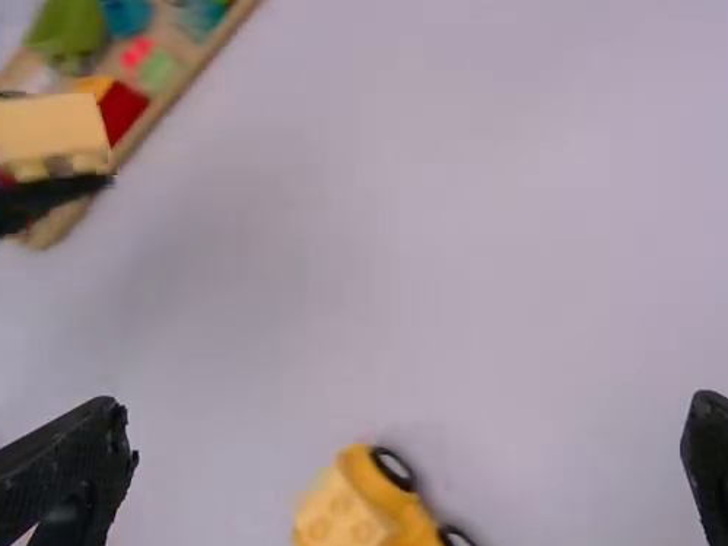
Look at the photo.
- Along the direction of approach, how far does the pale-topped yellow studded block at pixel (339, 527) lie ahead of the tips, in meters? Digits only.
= 0.097
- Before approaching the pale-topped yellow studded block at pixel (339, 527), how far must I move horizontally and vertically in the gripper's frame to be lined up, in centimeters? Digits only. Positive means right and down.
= -2.9, 16.2
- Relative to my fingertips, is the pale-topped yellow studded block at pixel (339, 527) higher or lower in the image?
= lower
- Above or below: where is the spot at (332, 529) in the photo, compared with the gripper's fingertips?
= below
